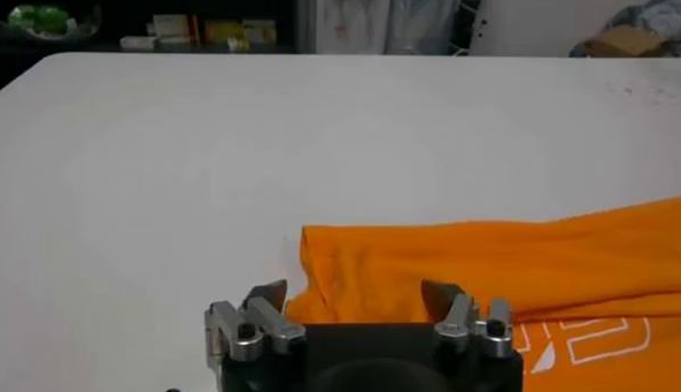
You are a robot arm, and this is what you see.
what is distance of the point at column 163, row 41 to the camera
Somewhere near 163.5 cm.
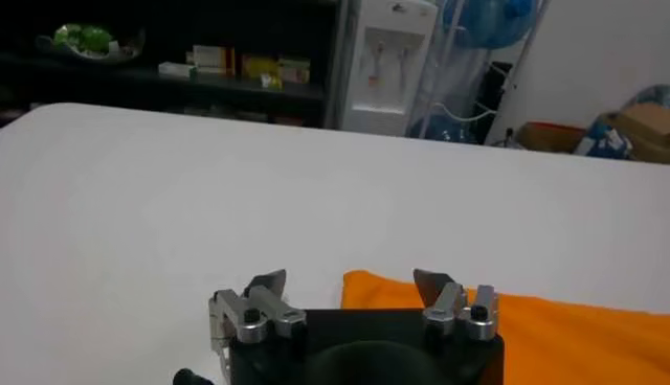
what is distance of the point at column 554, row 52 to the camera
Somewhere near 178.0 cm.
